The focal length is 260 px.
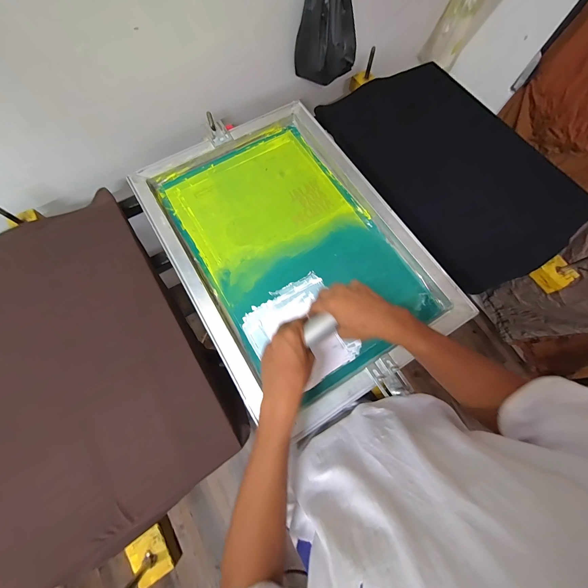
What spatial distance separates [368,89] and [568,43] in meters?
0.629

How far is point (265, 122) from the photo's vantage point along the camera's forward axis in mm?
679

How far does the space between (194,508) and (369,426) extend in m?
1.221

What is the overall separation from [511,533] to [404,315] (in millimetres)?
221

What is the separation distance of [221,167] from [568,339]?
138.6cm

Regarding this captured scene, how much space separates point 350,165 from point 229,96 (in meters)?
0.416

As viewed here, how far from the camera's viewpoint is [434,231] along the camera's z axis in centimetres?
61.4

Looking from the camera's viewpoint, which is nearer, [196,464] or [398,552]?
[398,552]

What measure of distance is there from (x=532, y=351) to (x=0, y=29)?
1.929m

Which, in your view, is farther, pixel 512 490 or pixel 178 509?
pixel 178 509

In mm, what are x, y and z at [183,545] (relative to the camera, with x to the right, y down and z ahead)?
(-460, 1046, 1102)

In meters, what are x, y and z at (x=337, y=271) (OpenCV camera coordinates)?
(0.094, -0.048, 0.578)

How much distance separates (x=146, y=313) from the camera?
23.08 inches

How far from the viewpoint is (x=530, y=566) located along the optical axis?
157 mm

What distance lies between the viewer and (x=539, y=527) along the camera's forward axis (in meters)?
0.172

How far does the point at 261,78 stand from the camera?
0.734 meters

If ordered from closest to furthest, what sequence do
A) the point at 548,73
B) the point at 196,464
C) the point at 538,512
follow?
the point at 538,512 < the point at 196,464 < the point at 548,73

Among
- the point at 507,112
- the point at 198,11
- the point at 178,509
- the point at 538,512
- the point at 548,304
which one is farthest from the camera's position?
the point at 178,509

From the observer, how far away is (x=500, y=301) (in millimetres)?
1209

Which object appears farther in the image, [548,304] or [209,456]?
[548,304]

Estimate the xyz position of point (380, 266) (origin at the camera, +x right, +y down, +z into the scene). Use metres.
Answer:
(0.187, -0.060, 0.571)

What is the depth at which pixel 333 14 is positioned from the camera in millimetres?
599

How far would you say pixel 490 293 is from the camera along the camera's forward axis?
1.255m
